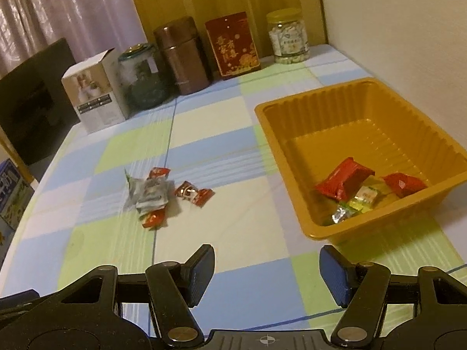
How broad is the red candy packet at (343,181) (cm)? Reply in plain English.
=> Best guess: 3.9 cm.
The orange plastic tray at (359,119) and the red candy packet at (343,181): which is further from the camera? Reply in plain English.
=> The orange plastic tray, by depth.
